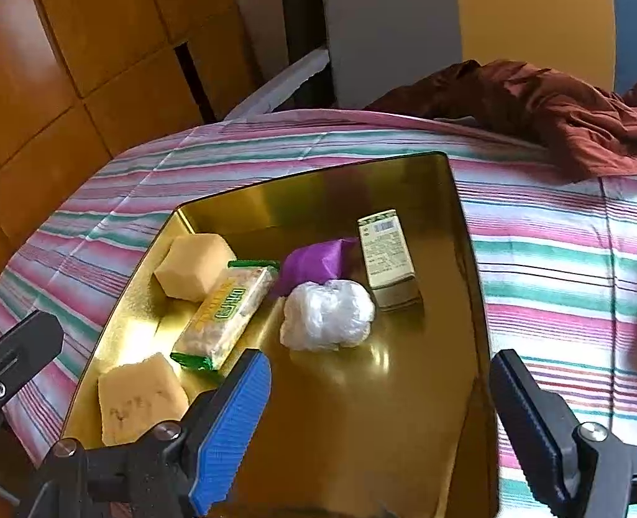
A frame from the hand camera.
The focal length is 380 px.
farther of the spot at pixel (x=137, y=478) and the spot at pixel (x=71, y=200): The spot at pixel (x=71, y=200)
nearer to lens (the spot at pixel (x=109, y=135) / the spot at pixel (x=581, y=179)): The spot at pixel (x=581, y=179)
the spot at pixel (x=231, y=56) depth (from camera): 50.6 in
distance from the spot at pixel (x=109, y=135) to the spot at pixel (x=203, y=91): 15.5 in
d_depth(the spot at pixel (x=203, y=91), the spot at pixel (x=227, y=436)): 44.0 in
